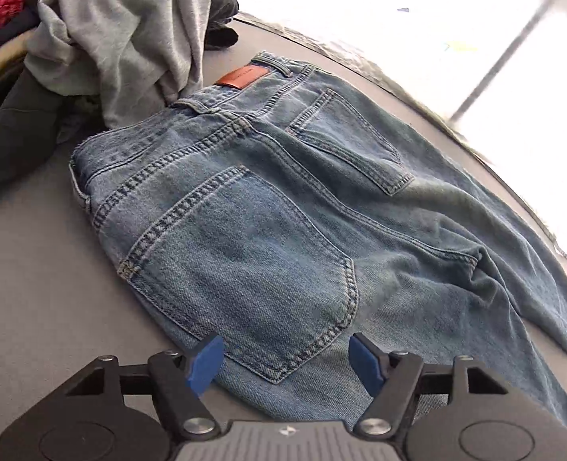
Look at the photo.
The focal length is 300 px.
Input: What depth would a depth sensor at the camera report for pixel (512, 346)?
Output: 22.9 cm
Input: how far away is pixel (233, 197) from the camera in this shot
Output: 19.6 cm
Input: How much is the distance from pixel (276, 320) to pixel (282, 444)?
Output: 12.1 cm
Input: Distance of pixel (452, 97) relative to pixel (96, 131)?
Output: 56.6 cm
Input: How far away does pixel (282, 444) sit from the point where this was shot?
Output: 4.8 cm
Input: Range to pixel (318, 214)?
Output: 23.7 cm
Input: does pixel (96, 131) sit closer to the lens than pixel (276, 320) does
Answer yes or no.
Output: no
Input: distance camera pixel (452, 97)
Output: 45.7 cm
